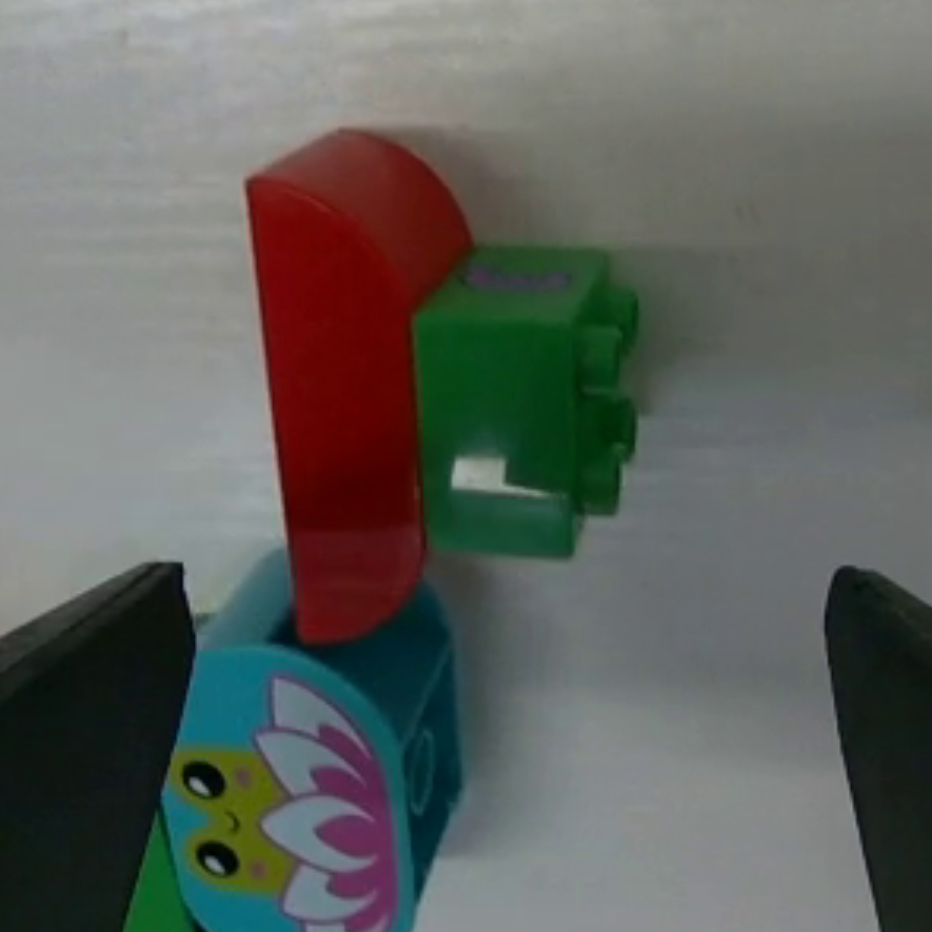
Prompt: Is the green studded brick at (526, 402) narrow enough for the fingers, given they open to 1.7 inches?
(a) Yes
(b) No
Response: (a) Yes

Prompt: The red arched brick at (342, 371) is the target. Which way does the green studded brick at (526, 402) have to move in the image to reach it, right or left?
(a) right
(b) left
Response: (b) left

